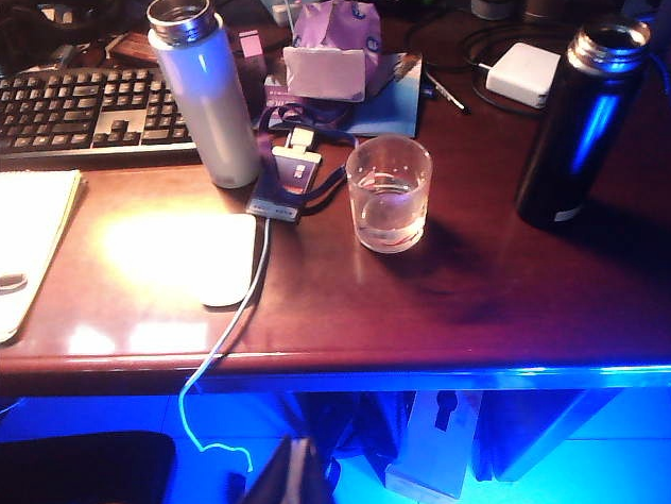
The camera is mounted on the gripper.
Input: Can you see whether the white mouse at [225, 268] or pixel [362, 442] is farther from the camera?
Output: pixel [362, 442]
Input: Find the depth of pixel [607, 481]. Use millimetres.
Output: 1141
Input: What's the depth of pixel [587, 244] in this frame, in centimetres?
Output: 48.1
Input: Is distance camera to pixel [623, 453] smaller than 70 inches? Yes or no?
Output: Yes.
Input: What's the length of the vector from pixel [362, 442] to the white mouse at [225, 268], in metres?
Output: 0.679
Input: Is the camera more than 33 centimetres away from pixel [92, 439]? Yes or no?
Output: Yes.
